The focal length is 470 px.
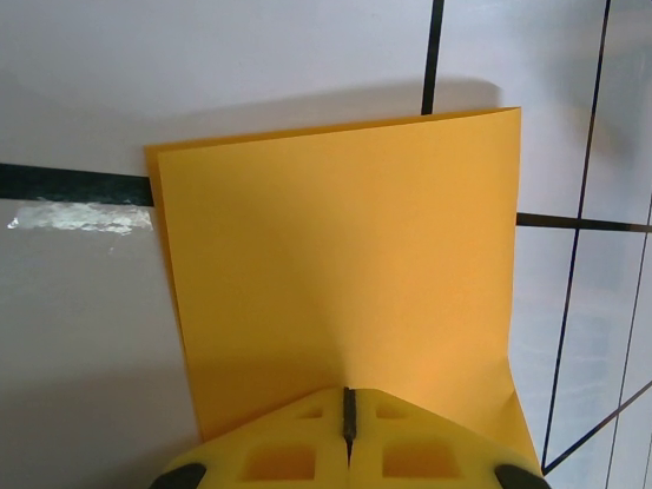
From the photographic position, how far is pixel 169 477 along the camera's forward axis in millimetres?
62

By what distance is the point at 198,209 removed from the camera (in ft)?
0.230

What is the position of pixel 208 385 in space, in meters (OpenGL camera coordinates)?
(-0.019, -0.023, -0.076)

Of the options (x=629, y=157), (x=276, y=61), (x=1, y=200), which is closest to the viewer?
(x=1, y=200)

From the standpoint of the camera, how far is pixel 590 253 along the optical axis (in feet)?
0.606

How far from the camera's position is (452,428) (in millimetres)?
74

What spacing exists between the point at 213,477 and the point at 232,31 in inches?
2.49

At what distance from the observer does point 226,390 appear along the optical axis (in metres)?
0.078

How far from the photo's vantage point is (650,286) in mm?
260

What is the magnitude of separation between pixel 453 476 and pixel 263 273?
0.042 meters

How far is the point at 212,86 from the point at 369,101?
0.034 m

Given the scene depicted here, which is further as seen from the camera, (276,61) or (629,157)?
(629,157)

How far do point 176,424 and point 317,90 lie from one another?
0.196 feet

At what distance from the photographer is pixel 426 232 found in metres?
0.107

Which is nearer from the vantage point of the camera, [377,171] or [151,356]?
[151,356]

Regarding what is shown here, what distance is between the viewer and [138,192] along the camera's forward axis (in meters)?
0.064

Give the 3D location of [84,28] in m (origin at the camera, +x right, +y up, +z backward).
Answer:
(-0.029, 0.026, -0.057)

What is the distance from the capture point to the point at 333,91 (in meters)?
0.084

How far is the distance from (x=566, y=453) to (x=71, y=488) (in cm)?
20.3

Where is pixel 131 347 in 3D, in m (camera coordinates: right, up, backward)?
(-0.027, -0.014, -0.067)

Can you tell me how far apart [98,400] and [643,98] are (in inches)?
9.48

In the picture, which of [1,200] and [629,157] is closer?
[1,200]

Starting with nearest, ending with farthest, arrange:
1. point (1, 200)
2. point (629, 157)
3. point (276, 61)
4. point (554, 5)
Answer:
point (1, 200), point (276, 61), point (554, 5), point (629, 157)
